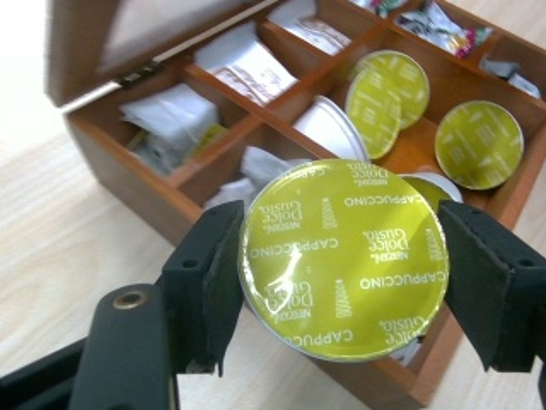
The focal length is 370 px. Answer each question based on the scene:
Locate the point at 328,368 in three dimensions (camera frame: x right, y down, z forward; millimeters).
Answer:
(25, 72, 162)

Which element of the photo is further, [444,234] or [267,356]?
[267,356]

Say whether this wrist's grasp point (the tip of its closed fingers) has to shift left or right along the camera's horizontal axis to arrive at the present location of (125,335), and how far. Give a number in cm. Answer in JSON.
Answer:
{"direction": "left", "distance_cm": 4.2}

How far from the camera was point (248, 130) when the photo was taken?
0.592ft

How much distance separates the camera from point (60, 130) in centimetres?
24.1

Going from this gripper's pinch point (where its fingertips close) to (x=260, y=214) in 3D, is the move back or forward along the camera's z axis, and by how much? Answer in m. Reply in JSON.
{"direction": "back", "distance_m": 0.027}

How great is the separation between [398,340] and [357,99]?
6.28 inches

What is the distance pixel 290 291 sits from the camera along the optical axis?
0.077 m

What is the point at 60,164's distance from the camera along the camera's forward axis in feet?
0.744

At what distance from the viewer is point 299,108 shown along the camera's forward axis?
0.206 m

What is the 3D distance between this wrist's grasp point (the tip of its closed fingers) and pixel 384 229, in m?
0.031

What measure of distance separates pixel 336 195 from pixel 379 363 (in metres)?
0.072

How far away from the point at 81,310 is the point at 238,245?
132mm

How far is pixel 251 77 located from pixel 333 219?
16.3 centimetres

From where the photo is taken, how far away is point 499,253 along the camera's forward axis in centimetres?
6.6

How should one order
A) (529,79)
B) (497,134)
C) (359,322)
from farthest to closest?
1. (529,79)
2. (497,134)
3. (359,322)

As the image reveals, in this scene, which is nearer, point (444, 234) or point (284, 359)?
point (444, 234)

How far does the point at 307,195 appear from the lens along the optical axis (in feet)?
0.282

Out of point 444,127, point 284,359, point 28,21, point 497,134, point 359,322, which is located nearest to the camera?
point 359,322

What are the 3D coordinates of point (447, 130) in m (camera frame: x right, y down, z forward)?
(0.113, -0.048, 0.229)

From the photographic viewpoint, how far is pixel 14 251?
0.196m

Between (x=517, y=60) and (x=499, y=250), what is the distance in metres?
0.260

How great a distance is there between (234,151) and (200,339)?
11.9 cm

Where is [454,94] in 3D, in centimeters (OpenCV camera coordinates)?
(12.4, -7.5, 24.1)

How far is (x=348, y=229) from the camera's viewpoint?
82 millimetres

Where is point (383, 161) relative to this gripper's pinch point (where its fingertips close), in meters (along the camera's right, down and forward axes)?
(0.054, -0.037, 0.129)
